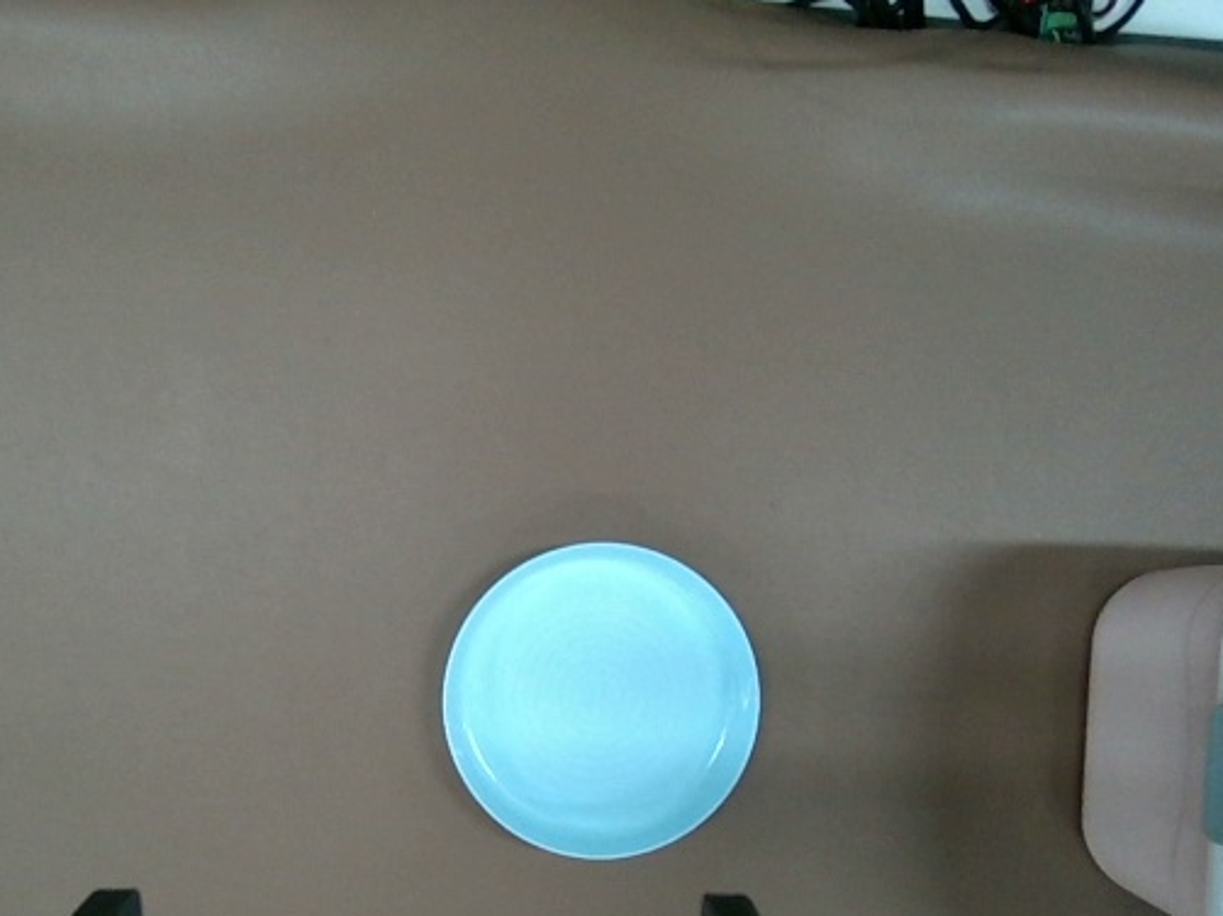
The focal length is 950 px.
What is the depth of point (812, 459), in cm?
57.4
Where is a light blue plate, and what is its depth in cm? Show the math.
Pixel: (600, 671)
Endpoints: (444, 701), (758, 701)
Span in pixels = 758 - 444 = 314 px
Real span ≈ 18.6 cm
Depth = focal length × real span / span in pixels = 950 × 18.6 / 314 = 56.3 cm
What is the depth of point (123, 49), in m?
0.561
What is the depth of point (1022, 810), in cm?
57.9
